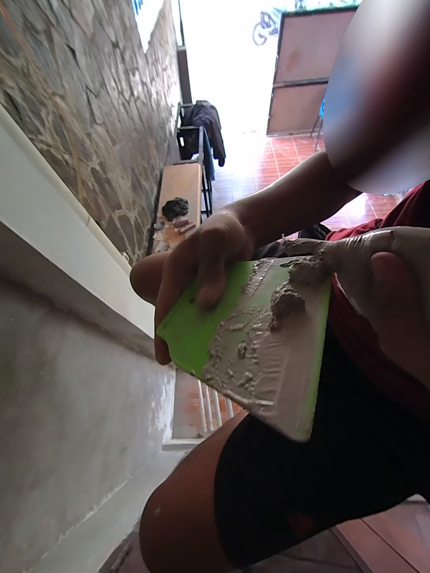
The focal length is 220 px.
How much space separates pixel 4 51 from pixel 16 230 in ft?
1.564

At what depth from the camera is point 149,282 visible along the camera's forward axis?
504mm

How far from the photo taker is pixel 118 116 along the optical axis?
1.093m

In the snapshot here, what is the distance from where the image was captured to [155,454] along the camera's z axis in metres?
1.587

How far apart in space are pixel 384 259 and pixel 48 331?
80.9cm

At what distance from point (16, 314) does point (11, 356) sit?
0.106 m

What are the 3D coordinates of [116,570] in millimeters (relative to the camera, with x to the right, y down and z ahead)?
(-244, 703, 537)

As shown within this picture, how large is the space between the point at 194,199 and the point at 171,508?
1630 mm

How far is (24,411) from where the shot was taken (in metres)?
0.568

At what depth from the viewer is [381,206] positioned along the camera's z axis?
17.78 inches

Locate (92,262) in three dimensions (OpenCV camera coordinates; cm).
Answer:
(-37.3, -7.3, 66.1)

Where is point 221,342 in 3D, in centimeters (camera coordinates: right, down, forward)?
(0.4, 3.4, 12.9)

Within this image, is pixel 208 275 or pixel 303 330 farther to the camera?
pixel 208 275

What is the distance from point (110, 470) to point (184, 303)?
1219 millimetres

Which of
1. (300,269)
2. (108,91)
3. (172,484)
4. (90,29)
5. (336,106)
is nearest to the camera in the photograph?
(300,269)

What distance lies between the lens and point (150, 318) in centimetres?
101.0

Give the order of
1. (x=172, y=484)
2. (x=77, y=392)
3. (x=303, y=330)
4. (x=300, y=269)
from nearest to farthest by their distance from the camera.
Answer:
1. (x=303, y=330)
2. (x=300, y=269)
3. (x=172, y=484)
4. (x=77, y=392)

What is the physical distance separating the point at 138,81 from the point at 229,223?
71.50 inches

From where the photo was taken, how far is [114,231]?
1.006 meters

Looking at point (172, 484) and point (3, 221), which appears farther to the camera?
point (3, 221)

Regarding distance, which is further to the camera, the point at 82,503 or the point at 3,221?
the point at 82,503

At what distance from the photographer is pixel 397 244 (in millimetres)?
124

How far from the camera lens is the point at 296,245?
16.3 centimetres
